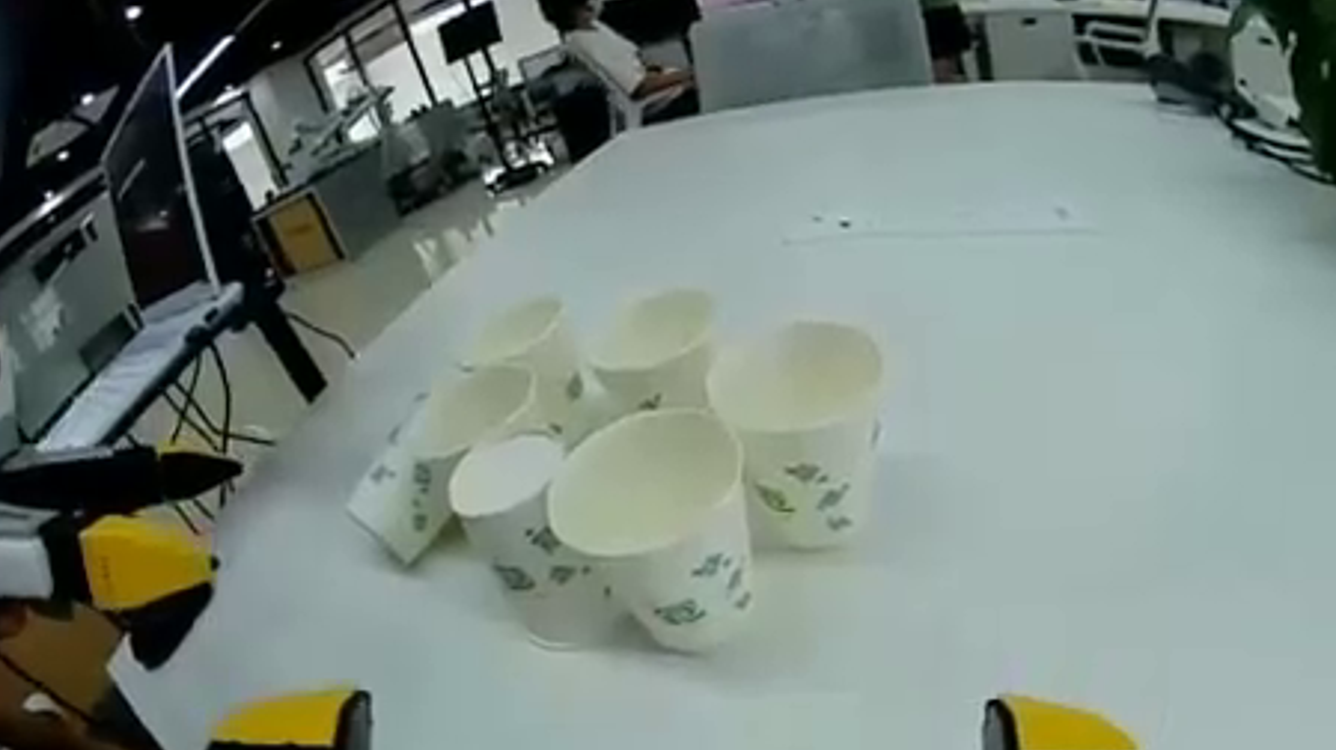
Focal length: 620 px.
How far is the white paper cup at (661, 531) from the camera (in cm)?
21.8
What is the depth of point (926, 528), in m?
0.264
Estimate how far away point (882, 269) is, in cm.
45.6
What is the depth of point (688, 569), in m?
0.208
